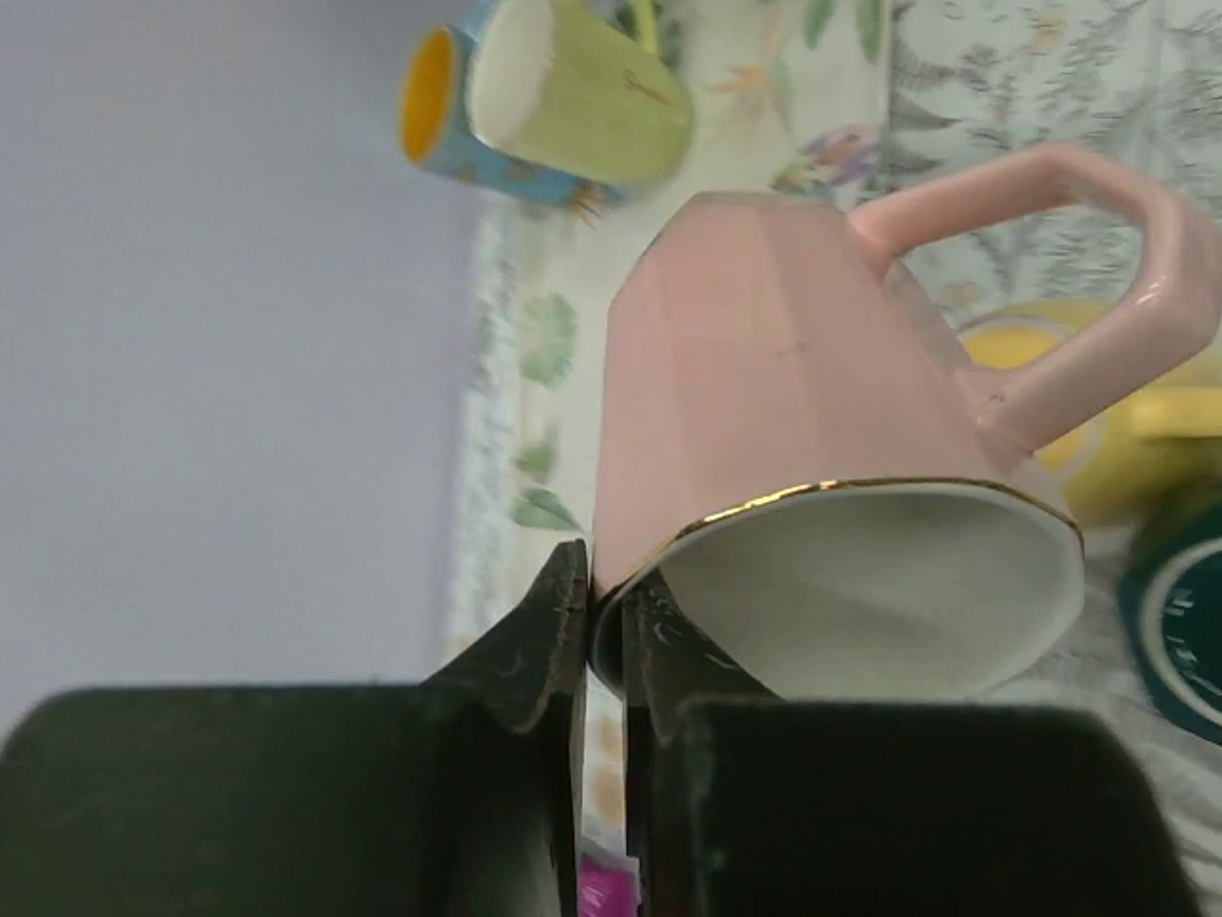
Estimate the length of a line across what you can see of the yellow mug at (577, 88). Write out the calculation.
Physical size ≈ 12.9 cm
Edge pixels: (472, 68), (691, 111)
Apparent size = √((691 − 472)² + (111 − 68)²) = 223 px
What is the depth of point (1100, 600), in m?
0.29
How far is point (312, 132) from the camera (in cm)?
57.0
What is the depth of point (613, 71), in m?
0.39
